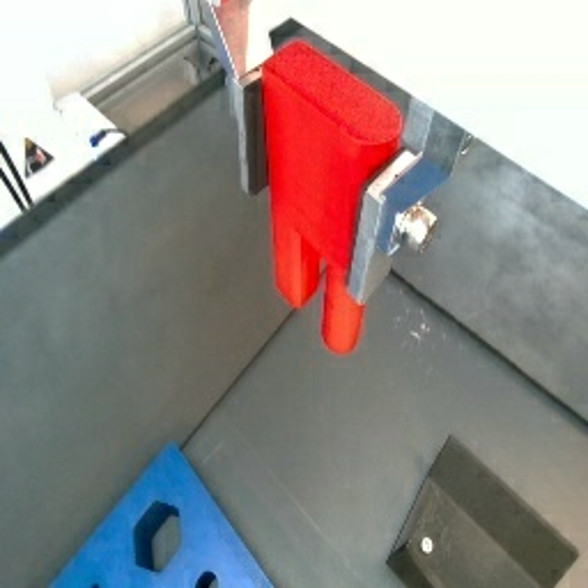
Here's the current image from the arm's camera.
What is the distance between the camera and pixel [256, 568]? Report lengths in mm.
291
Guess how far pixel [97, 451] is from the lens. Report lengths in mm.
335
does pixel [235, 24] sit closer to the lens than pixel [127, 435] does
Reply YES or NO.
YES
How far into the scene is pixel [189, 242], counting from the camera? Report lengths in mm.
378
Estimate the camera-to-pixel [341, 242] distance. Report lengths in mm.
133
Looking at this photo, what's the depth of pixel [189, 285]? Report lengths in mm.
379
